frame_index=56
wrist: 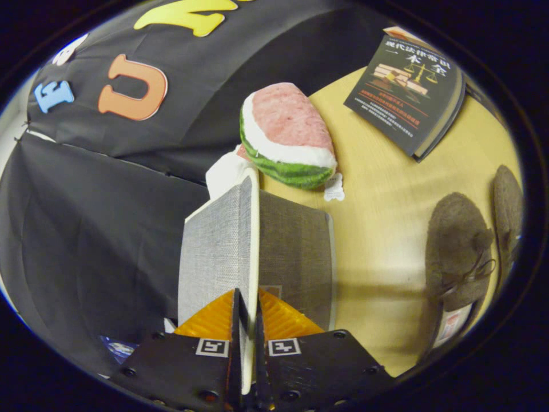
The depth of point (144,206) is 76.1 centimeters.
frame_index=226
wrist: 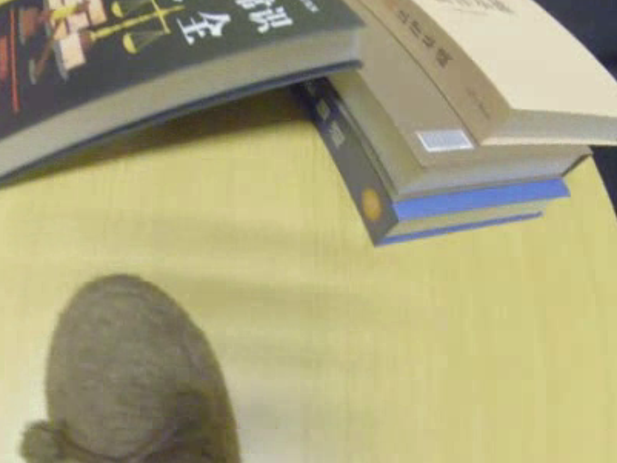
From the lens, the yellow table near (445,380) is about 28.2 centimeters away.
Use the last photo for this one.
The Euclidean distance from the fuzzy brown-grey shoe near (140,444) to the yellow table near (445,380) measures 19.1 centimeters.
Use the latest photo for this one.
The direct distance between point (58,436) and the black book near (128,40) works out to 24.3 centimeters.
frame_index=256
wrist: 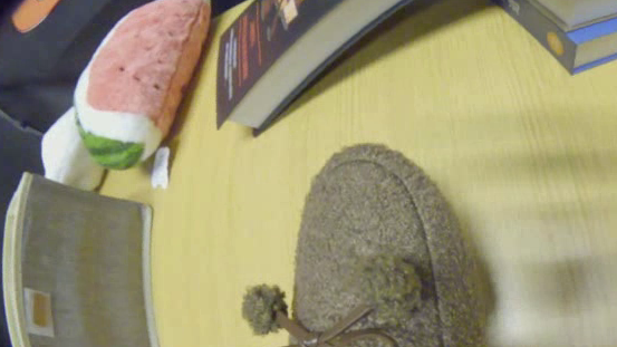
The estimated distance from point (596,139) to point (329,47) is 20.3 centimeters.
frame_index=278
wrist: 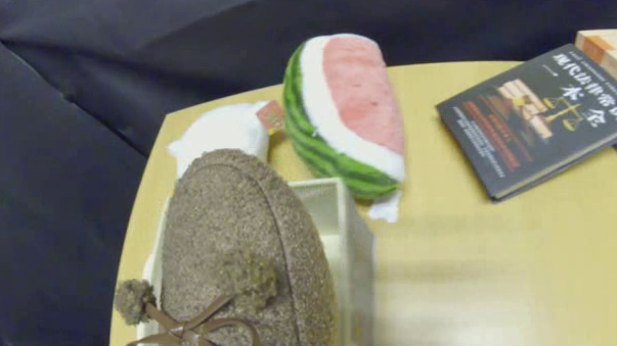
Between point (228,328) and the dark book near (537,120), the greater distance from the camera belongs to the dark book near (537,120).
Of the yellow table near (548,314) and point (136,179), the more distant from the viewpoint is point (136,179).
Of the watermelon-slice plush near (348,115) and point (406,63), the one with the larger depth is point (406,63).
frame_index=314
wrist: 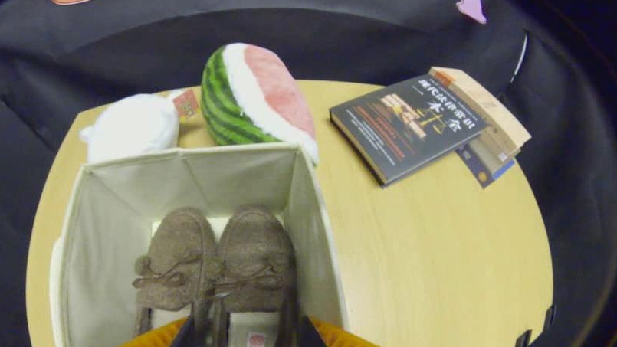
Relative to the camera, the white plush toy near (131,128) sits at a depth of 26.0 centimeters.
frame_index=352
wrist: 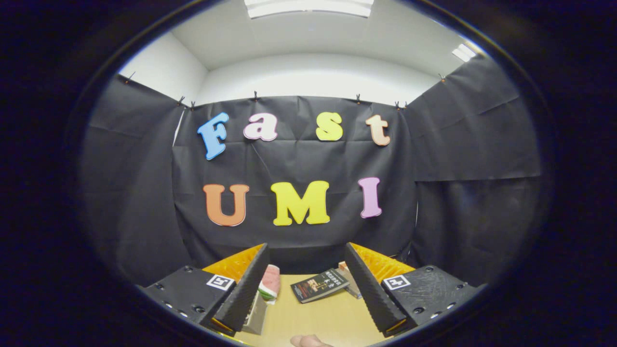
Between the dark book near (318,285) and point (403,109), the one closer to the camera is the dark book near (318,285).
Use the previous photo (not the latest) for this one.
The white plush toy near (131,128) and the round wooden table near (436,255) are 49.1 centimeters apart.
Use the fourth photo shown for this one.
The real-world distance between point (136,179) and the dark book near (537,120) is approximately 103.7 centimeters.
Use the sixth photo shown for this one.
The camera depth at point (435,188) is 82.6 centimeters.
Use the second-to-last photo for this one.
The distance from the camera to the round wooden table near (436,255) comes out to 33.5 centimeters.
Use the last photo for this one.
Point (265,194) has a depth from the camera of 93.2 centimeters.
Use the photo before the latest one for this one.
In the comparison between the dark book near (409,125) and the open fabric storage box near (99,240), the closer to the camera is the open fabric storage box.
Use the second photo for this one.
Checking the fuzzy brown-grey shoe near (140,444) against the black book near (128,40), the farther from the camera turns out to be the black book.
